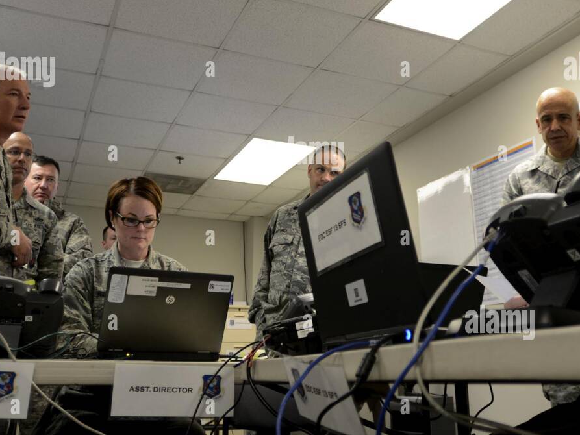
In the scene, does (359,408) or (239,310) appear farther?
(239,310)

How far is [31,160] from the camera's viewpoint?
2721mm

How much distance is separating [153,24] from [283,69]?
0.83 m

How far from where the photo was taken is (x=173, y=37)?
307 cm

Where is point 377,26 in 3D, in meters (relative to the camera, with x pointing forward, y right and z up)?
(2.94, 0.47, 1.03)

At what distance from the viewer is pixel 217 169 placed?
17.0 feet

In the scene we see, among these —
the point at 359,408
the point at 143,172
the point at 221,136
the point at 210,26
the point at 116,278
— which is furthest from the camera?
the point at 143,172

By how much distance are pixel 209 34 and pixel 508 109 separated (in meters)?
1.93

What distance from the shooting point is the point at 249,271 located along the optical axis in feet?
22.8

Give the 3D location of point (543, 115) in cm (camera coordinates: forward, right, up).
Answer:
(244, 114, 46)

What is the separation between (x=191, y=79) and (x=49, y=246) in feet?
5.29

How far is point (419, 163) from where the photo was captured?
435cm

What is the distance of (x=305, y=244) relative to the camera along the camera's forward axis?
1013 mm

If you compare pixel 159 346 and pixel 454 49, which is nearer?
pixel 159 346

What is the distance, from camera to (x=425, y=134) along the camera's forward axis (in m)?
4.30

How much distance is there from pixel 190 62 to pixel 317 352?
2.63m

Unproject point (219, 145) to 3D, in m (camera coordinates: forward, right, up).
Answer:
(4.60, -0.58, 0.60)

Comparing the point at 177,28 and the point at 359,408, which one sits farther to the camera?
the point at 177,28

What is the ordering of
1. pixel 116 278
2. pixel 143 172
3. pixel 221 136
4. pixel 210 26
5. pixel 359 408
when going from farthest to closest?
pixel 143 172 → pixel 221 136 → pixel 210 26 → pixel 116 278 → pixel 359 408

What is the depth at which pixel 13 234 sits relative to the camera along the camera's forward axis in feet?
5.99

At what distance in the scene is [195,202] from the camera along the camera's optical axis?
6235mm

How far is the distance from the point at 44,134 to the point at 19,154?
6.51ft

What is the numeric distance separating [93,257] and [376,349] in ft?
5.20
